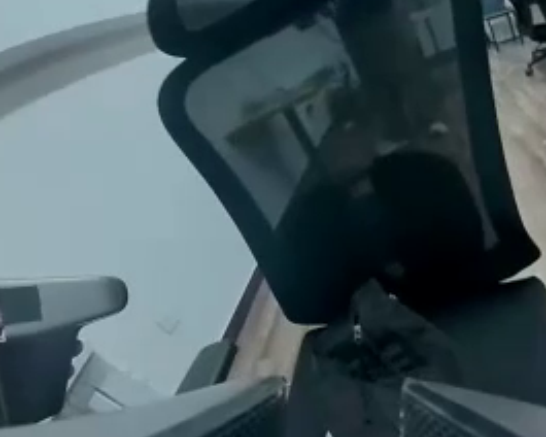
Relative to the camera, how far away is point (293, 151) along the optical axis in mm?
483

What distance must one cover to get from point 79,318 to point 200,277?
1.28 meters

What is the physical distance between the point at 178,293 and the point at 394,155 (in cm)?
109.6

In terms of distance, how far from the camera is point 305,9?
39.9 cm

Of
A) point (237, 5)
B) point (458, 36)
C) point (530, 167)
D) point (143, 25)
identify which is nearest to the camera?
point (458, 36)

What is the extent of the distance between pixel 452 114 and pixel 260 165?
30.2 cm

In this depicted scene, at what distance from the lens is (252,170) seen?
0.52m

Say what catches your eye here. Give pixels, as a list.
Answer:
- bag [378,396]

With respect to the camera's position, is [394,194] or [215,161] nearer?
[394,194]

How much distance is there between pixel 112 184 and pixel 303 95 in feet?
3.26

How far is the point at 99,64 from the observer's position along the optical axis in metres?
1.25

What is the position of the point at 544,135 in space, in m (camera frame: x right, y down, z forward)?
(1.424, -0.478, 1.242)

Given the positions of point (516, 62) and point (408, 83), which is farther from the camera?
point (516, 62)

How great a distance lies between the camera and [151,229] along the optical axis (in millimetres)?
1268

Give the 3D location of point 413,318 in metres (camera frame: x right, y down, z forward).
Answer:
(0.201, 0.147, 0.407)

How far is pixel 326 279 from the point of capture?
538mm

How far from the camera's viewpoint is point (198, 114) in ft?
1.69

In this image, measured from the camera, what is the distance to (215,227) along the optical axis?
1.55 meters
